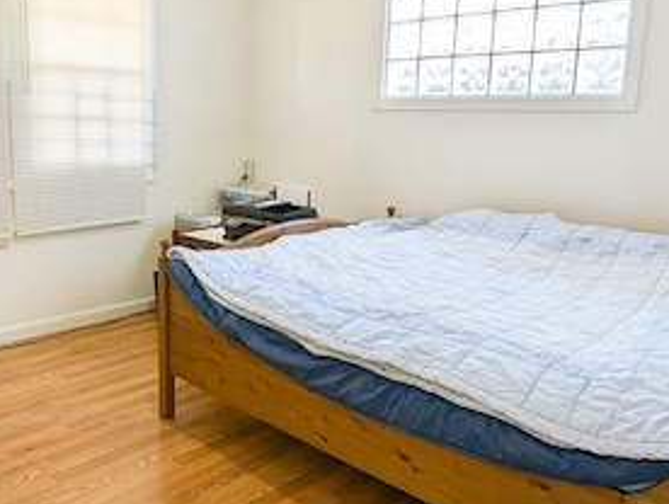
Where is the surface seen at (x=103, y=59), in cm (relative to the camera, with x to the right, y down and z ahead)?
(-140, -115, 355)

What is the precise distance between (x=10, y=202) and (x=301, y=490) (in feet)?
7.36

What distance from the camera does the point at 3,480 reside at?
2.16 meters

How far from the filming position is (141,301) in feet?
13.6

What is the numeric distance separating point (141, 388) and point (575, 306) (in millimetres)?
1933

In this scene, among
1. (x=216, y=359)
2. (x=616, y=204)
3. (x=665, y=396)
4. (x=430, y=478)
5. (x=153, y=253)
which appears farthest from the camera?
(x=153, y=253)

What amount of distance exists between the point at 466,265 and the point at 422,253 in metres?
0.22

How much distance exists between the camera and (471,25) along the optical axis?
139 inches

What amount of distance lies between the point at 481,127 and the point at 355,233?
956 millimetres

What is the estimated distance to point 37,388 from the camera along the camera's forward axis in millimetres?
2879

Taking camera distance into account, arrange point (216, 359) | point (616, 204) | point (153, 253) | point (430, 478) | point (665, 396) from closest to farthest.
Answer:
point (665, 396), point (430, 478), point (216, 359), point (616, 204), point (153, 253)

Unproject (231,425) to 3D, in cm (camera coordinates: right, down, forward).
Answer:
(-47, 74, 272)

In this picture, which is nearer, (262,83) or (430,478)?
(430,478)

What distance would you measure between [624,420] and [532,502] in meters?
0.35

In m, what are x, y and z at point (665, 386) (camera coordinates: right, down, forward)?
(0.73, 0.30, 1.57)

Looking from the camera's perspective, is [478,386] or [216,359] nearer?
[478,386]

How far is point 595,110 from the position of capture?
10.4ft

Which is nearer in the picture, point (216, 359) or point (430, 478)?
point (430, 478)

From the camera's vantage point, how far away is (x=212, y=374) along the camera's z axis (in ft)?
8.20

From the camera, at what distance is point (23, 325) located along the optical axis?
3.47 m

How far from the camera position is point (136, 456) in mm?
2393

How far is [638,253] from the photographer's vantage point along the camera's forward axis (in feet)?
9.35

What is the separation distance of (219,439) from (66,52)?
2.31 meters
